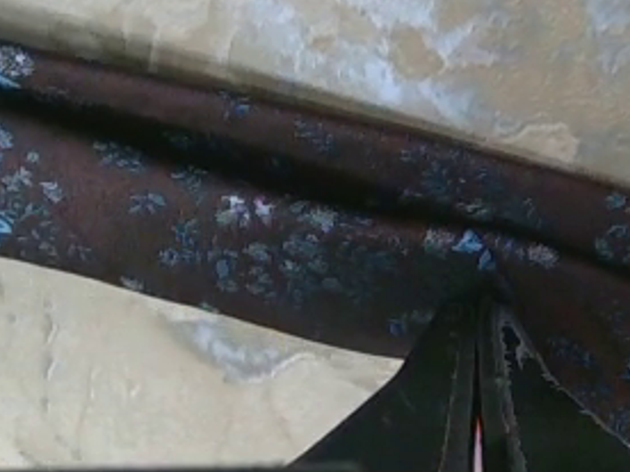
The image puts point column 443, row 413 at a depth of 10 centimetres.
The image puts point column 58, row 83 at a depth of 15 centimetres.
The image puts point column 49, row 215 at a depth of 16 centimetres.
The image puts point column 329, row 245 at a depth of 15 centimetres.
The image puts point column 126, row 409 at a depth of 20 centimetres.
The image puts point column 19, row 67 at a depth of 15 centimetres.
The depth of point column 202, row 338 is 18 centimetres.
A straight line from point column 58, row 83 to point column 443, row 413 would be 9 centimetres long.
